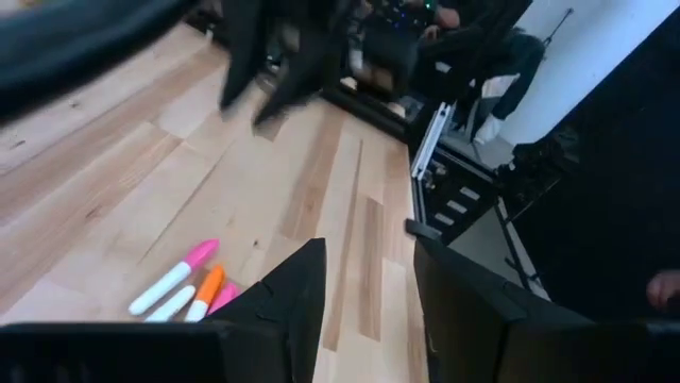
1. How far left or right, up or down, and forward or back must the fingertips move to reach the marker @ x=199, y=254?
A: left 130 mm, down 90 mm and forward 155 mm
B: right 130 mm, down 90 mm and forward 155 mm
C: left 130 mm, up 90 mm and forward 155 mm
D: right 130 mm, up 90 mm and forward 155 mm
A: left 130 mm, down 90 mm and forward 155 mm
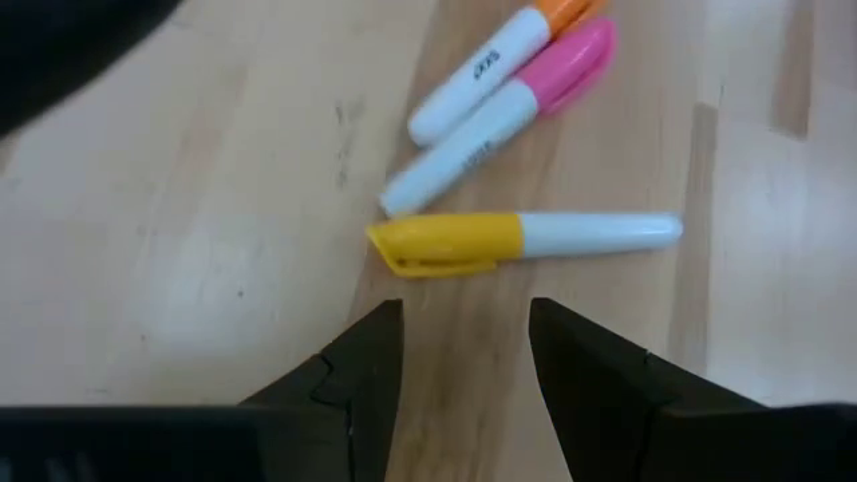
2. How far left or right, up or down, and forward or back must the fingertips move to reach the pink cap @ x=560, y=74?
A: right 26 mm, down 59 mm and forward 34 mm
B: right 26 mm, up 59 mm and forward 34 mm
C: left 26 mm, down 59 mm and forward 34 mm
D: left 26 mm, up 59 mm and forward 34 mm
B: right 26 mm, up 59 mm and forward 34 mm
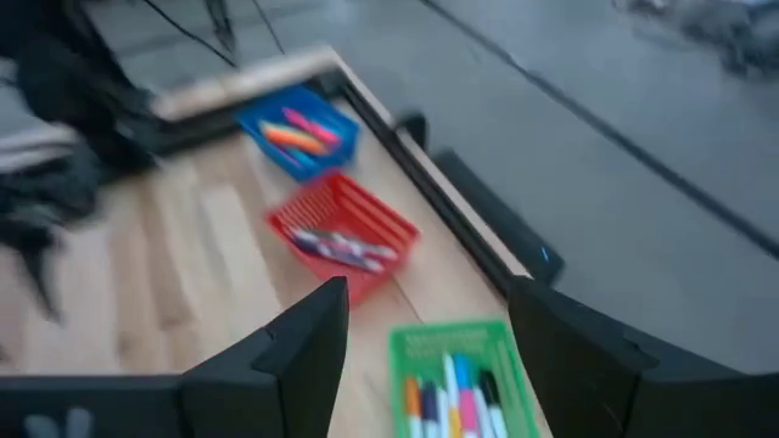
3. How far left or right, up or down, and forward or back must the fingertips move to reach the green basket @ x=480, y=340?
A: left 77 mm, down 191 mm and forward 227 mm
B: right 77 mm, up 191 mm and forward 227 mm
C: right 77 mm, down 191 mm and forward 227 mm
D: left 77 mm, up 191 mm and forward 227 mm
C: right 77 mm, down 191 mm and forward 227 mm
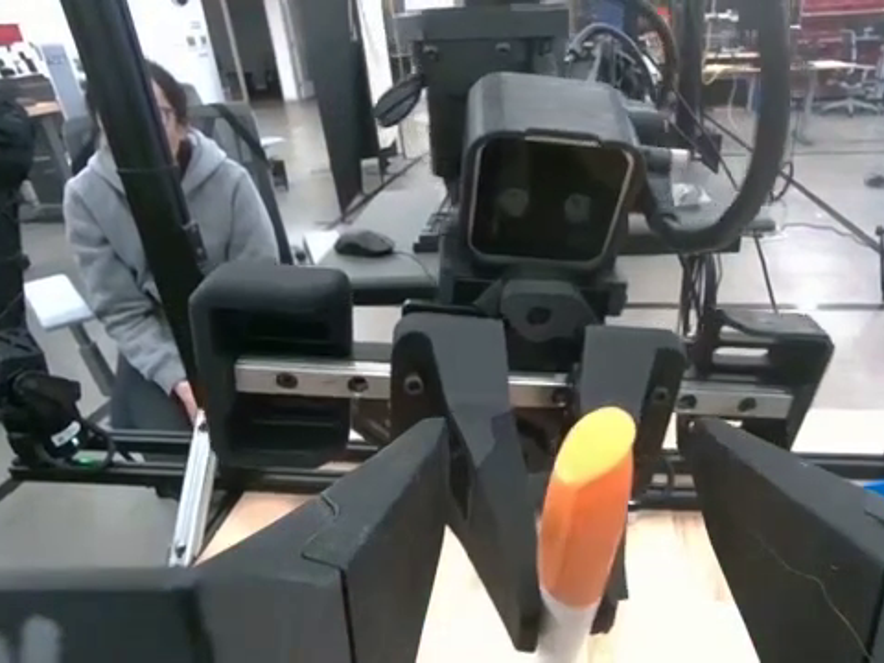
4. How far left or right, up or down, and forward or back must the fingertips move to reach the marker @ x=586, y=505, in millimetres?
Right 1 mm, down 3 mm and back 17 mm.
